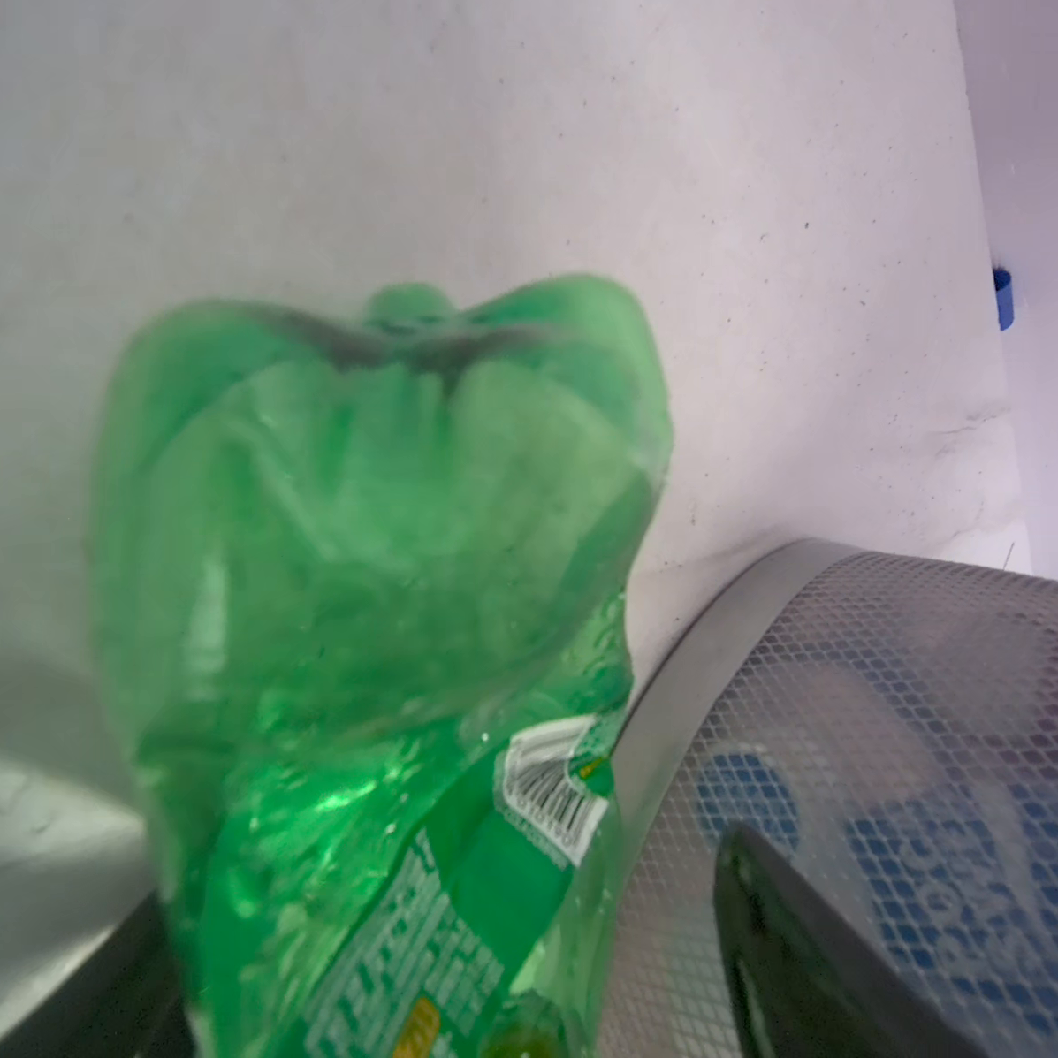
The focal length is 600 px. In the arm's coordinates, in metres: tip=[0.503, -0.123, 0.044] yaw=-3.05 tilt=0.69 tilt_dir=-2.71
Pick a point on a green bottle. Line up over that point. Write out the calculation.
Green bottle: at (446, 912)
Spot straight below the gripper: (482, 864)
Offset right in the picture ≈ -0.009 m
Offset up in the picture ≈ 0.000 m
Picture right, in the arm's axes = (cos(yaw), sin(yaw)) = (cos(-3.05), sin(-3.05)) = (-0.996, -0.091)
Picture up, in the arm's axes = (-sin(yaw), cos(yaw)) = (0.091, -0.996)
Move = offset right * picture right + offset up * picture up = -0.009 * (-0.996, -0.091) + 0.000 * (0.091, -0.996) = (0.009, 0.001) m
Goal = tip + move = (0.503, -0.123) + (0.009, 0.001) = (0.512, -0.122) m
Distance to move = sqrt(0.009^2 + 0.001^2) = 0.009 m
Lined up to begin with (within 0.02 m)? 0.009 < 0.02, so yes
